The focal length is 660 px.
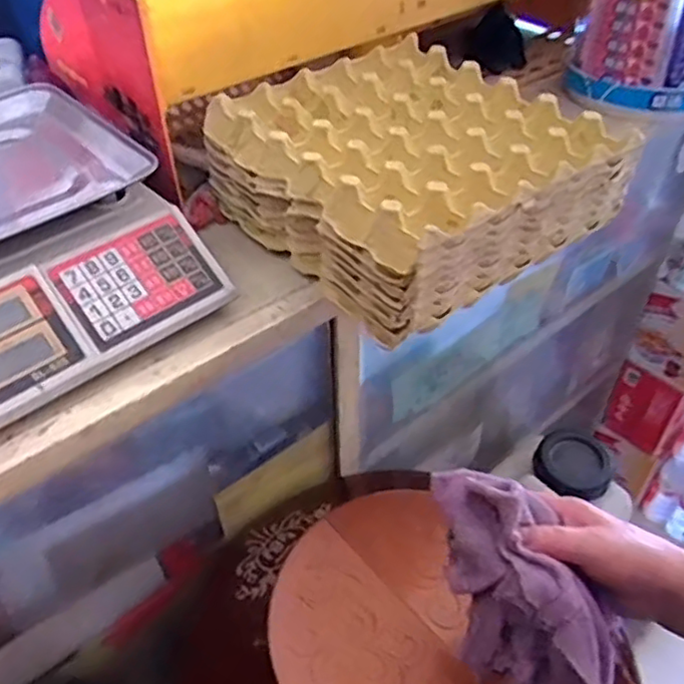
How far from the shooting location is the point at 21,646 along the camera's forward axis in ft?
1.958

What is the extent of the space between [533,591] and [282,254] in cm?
37.0

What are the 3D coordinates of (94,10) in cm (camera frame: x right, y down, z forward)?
(-22.9, -30.6, 61.1)

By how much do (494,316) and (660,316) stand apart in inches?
19.87

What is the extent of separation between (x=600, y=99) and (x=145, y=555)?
71.6 centimetres

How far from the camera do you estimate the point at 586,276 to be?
3.053ft

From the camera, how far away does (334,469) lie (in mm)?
749

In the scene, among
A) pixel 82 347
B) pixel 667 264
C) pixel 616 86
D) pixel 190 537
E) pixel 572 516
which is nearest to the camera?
pixel 572 516

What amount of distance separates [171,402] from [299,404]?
17.6 cm

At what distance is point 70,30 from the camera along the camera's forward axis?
696 millimetres

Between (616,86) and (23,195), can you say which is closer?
(23,195)

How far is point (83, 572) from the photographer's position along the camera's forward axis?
59.3 cm

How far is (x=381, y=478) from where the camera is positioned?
2.459 feet

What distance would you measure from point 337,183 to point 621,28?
43.2 cm

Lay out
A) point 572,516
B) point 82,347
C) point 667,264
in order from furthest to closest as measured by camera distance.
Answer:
1. point 667,264
2. point 82,347
3. point 572,516

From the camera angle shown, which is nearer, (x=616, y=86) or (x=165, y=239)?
(x=165, y=239)

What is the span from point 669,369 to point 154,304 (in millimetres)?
1012

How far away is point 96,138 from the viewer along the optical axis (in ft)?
1.963

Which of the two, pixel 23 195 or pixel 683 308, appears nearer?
pixel 23 195

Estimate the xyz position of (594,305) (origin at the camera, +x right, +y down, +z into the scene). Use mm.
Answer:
(391, -57, 1026)

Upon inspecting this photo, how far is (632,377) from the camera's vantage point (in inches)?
49.59

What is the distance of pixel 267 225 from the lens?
61.3 centimetres

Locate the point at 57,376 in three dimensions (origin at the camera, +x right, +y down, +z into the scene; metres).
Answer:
(-0.209, 0.025, 0.487)
